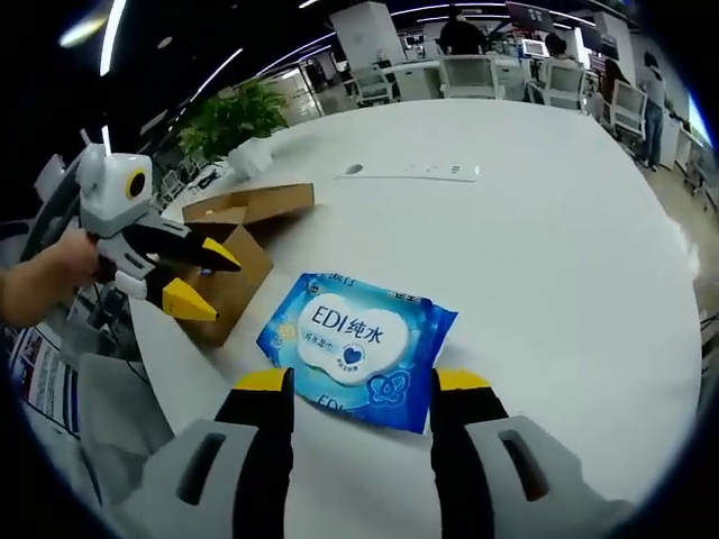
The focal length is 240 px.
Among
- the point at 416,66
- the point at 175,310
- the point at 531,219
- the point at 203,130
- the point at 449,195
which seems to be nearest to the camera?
the point at 175,310

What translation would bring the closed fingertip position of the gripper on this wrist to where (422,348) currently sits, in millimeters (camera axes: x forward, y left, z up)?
(38, -35, -7)

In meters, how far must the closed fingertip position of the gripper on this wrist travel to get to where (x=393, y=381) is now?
0.047

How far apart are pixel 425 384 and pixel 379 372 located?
3.7 cm

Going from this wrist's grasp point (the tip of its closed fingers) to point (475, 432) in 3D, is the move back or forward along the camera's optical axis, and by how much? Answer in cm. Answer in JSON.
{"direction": "back", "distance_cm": 7.7}

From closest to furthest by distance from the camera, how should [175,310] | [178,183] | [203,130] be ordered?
1. [175,310]
2. [203,130]
3. [178,183]

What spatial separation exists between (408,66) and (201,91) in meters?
5.561

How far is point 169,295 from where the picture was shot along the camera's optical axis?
0.136 meters

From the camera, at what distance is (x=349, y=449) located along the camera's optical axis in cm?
16.3

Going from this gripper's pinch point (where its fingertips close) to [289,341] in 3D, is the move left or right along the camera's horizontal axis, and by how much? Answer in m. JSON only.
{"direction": "left", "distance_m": 0.082}

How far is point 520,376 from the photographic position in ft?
0.507

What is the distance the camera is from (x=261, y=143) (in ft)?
2.210

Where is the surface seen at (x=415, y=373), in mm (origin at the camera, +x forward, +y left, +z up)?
(157, -40, -79)

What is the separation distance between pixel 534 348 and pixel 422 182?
0.995 ft

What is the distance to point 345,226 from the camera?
0.361m

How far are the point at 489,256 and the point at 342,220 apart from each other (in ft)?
0.745

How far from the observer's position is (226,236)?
0.356m

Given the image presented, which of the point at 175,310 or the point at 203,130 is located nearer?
the point at 175,310

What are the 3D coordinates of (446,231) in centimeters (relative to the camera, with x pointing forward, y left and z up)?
(28.7, -11.0, 4.3)

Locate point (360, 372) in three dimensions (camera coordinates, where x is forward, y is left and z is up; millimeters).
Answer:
(173, 0, -84)

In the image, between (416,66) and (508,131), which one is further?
(416,66)

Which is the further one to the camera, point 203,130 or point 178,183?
point 178,183

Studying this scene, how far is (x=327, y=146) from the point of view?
0.651 m

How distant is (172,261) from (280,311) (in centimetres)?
13.4

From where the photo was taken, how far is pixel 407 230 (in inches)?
12.21

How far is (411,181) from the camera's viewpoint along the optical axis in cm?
38.4

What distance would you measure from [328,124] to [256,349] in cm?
92.0
